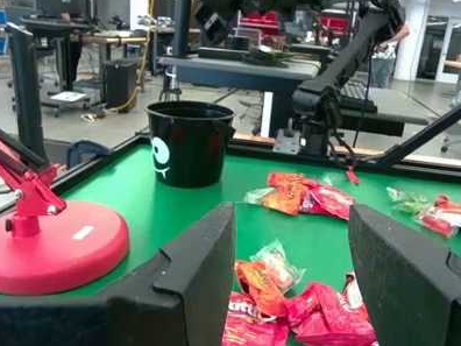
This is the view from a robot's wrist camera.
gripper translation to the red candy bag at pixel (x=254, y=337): left 15 mm, down 191 mm, forward 142 mm
